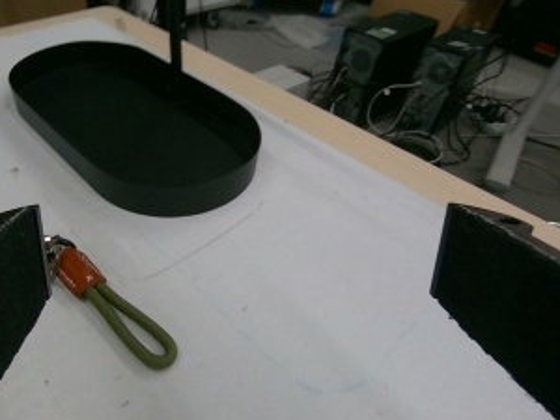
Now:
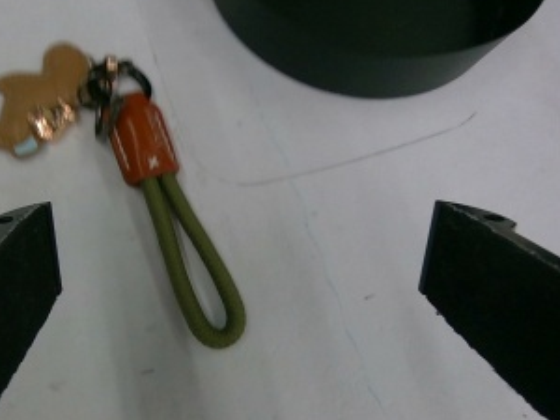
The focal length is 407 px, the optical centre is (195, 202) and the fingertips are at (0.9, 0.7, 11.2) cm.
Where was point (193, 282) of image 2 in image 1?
[136, 336]
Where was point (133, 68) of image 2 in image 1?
[60, 238]
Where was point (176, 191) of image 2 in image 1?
[108, 289]
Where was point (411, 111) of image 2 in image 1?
[229, 210]
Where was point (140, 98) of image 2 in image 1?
[70, 249]
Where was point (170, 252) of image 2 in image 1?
[115, 322]
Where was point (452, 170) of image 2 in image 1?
[264, 232]
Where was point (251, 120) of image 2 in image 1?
[140, 244]
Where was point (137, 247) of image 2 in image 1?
[93, 333]
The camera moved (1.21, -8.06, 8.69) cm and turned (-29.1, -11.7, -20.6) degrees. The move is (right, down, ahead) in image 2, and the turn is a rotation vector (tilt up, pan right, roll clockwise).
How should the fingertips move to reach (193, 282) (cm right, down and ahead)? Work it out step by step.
Match in image 1: (136, 336)
Lens distortion: small
With the camera's turn undone = (136, 336) rotated by (29.1, 11.7, 20.6) degrees = (215, 114)
Shift in y = 114 - 282 = -168 px
Pixels from centre = 114 - 202 = -88 px
Depth = (focal length * move down - pixels from centre * move ahead) / shift = (407 * (-8.06) - (-88) * 8.69) / (-168) = (-3280.42 - (-764.72)) / (-168) = -2515.7 / (-168) = 15.0 cm
Right of the camera = (x - centre x) * depth / focal length = (193 - 195) * 15.0 / 407 = -0.1 cm
Down from the camera = (y - centre y) * depth / focal length = (282 - 202) * 15.0 / 407 = 2.9 cm
Offset = (right, down, depth) - fingertips = (-0.1, 2.9, 15.0) - (0.9, 0.7, 11.2) = (-1.0, 2.2, 3.8) cm
If I closed now, would that point be between the fingertips? no
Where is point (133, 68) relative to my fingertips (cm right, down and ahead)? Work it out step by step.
Match in image 1: (60, 238)
Lens distortion: small
With the camera's turn undone = (60, 238) rotated by (29.1, 11.7, 20.6) degrees = (173, -13)
Shift in y = -13 - 68 = -81 px
Pixels from centre = -13 - 202 = -215 px
Depth = (focal length * move down - pixels from centre * move ahead) / shift = (407 * (-8.06) - (-215) * 8.69) / (-81) = (-3280.42 - (-1868.35)) / (-81) = -1412.07 / (-81) = 17.4 cm
Right of the camera = (x - centre x) * depth / focal length = (133 - 195) * 17.4 / 407 = -2.7 cm
Down from the camera = (y - centre y) * depth / focal length = (68 - 202) * 17.4 / 407 = -5.7 cm
Offset = (right, down, depth) - fingertips = (-2.7, -5.7, 17.4) - (0.9, 0.7, 11.2) = (-3.6, -6.4, 6.2) cm
If I closed now, would that point be between the fingertips? no
